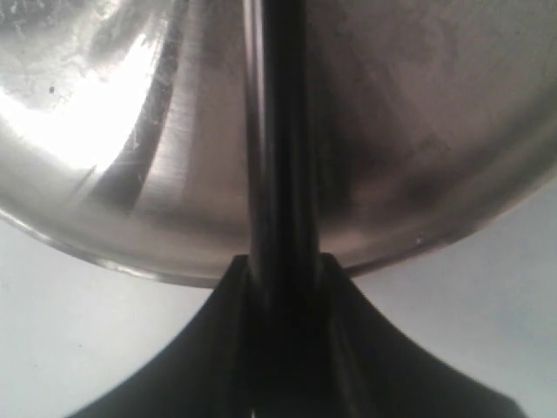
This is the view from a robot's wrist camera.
more distant of the plate at (104, 87) / the knife at (277, 131) ... the plate
pixel (535, 50) depth estimate ... 123 mm
direct distance pixel (264, 357)–the plate at (104, 87) ... 96 mm
